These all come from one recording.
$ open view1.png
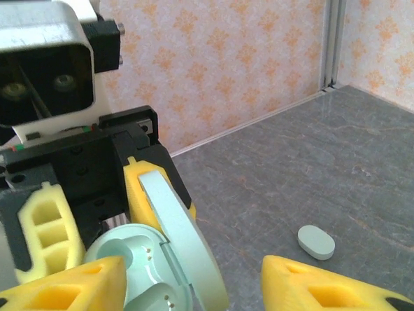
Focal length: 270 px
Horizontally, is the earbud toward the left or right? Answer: Right
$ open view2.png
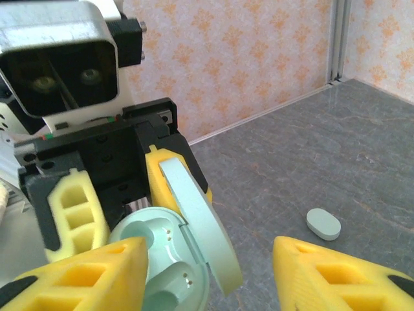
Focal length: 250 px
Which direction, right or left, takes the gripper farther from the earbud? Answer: Left
